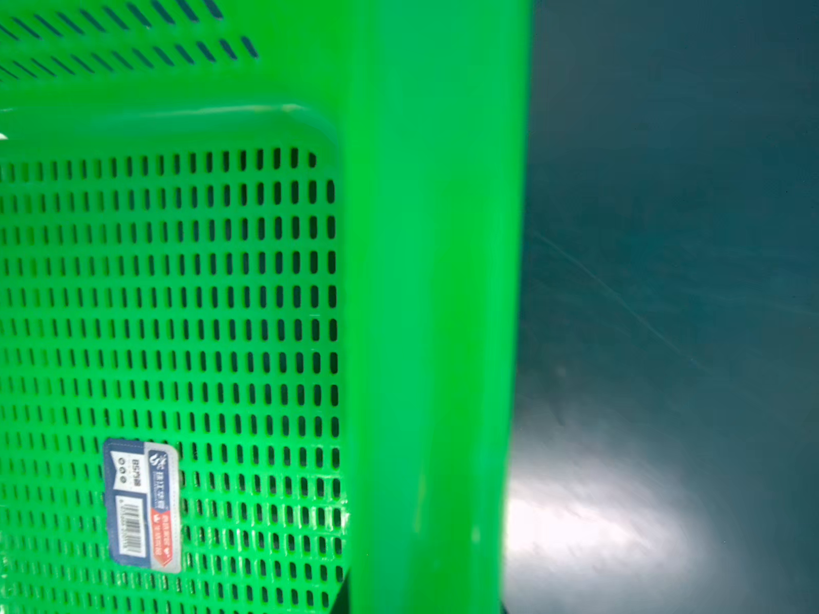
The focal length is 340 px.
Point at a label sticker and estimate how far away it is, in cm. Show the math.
Location: (139, 463)
Edges: (140, 441), (144, 567)
Size in pixels = sqrt((144 - 140)**2 + (567 - 441)**2) = 126 px
Actual size ~ 5.1 cm
Distance = focal length * actual size / size in pixels = 340 * 5.1 / 126 = 13.8 cm
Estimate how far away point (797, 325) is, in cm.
11.3
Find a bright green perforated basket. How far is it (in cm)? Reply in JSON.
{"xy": [225, 184], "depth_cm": 12.3}
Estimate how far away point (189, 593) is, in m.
0.142
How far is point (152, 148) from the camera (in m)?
0.122
